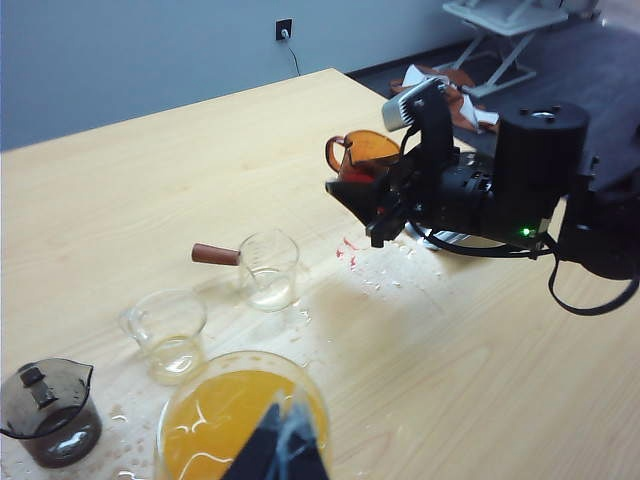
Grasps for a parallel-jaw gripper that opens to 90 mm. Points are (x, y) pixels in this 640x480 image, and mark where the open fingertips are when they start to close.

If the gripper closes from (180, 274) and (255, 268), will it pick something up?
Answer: Yes

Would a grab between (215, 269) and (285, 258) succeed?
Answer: No

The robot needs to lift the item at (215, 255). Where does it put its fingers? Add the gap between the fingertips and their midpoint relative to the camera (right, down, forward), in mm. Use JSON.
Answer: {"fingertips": [[178, 274], [257, 266]], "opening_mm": 79, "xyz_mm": [-114, 30, 471]}

